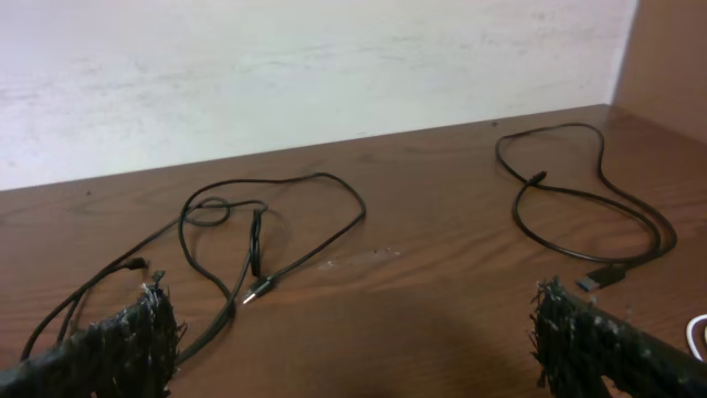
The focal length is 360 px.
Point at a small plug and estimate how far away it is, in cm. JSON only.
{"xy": [263, 285], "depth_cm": 33.8}
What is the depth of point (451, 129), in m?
0.618
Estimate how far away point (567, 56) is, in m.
0.604
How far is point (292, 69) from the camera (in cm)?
55.4
